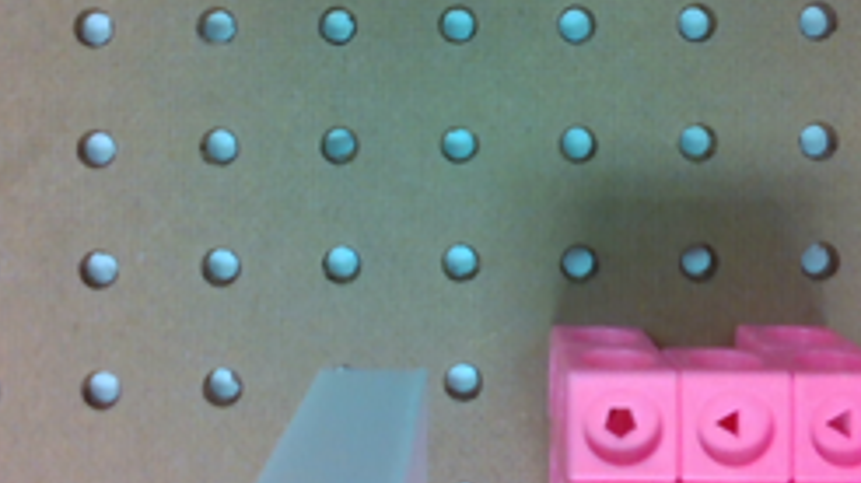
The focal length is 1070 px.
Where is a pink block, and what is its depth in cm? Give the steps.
Pixel: (733, 397)
Edges: (728, 351), (728, 481)
Apparent size = 481 - 351 = 130 px
True size ≈ 2.3 cm
Distance = focal length * true size / apparent size = 1070 * 2.3 / 130 = 18.9 cm
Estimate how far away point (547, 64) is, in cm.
22.3
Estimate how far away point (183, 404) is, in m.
0.222
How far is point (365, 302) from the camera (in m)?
0.222
